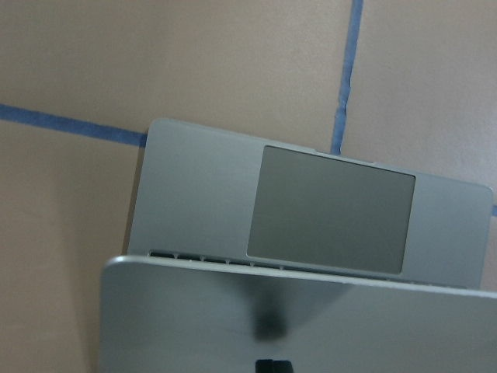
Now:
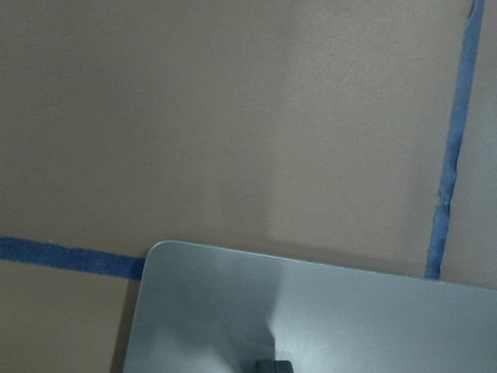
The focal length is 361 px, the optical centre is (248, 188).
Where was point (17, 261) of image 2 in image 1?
[68, 132]
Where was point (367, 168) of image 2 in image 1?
[289, 82]
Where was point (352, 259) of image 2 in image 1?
[280, 140]
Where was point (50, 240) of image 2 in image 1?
[88, 120]
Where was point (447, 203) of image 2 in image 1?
[344, 107]
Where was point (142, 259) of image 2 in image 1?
[146, 133]
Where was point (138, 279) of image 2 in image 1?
[143, 146]
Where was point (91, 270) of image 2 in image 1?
[114, 140]
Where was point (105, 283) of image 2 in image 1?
[123, 148]
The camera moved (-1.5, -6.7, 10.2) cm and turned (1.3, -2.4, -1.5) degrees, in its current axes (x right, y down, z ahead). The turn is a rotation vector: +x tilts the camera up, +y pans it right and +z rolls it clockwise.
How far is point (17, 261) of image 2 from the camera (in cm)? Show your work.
Same point in image 1: (68, 132)
Lens distortion: small
With the camera's turn undone = (68, 132) rotated by (-1.3, 2.4, 1.5) degrees = (88, 137)
Disparity in y = 137 − 261 = -124 px
Pixels from centre = 137 − 188 = -51 px
Depth = (focal length × move down − pixels from centre × move ahead) ÷ disparity = (361 × (-6.7) − (-51) × 10.2) ÷ (-124) = (-2418.7 − (-520.2)) ÷ (-124) = -1898.5 ÷ (-124) = 15.3 cm
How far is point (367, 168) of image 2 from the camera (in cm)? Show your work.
Same point in image 1: (289, 82)
Lens distortion: small
With the camera's turn undone = (289, 82) rotated by (-1.3, 2.4, 1.5) degrees = (307, 92)
Disparity in y = 92 − 168 = -76 px
Pixels from centre = 92 − 188 = -96 px
Depth = (focal length × move down − pixels from centre × move ahead) ÷ disparity = (361 × (-6.7) − (-96) × 10.2) ÷ (-76) = (-2418.7 − (-979.2)) ÷ (-76) = -1439.5 ÷ (-76) = 18.9 cm
